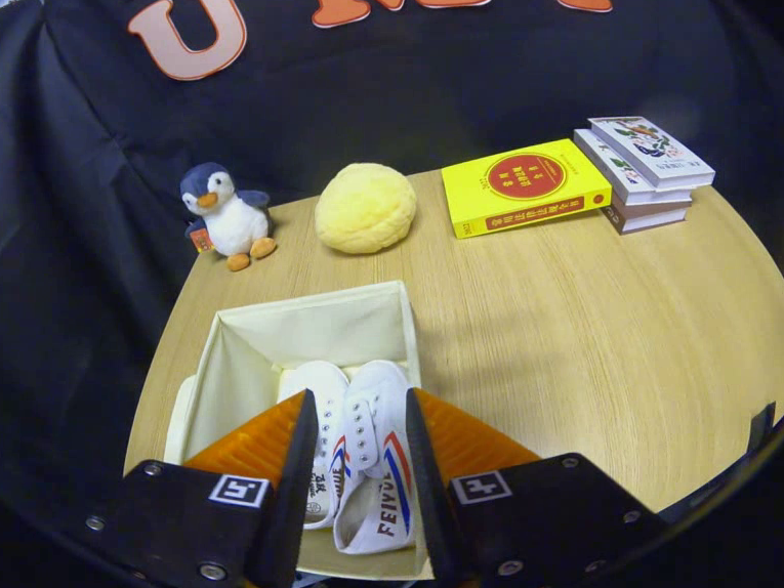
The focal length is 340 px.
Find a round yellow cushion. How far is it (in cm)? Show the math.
Position in the image: (365, 207)
Opposite edges: (315, 208), (416, 208)
Size in pixels = 416 - 315 = 101 px
Physical size: about 15.5 cm
Depth = focal length * physical size / size in pixels = 340 * 15.5 / 101 = 52.2 cm
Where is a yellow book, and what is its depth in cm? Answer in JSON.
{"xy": [524, 186], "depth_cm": 47.5}
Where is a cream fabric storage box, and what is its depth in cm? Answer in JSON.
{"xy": [306, 303], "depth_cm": 29.4}
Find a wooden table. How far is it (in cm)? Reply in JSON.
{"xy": [593, 337], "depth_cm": 31.8}
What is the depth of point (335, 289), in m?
0.51
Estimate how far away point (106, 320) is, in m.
0.73
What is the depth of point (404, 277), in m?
0.49
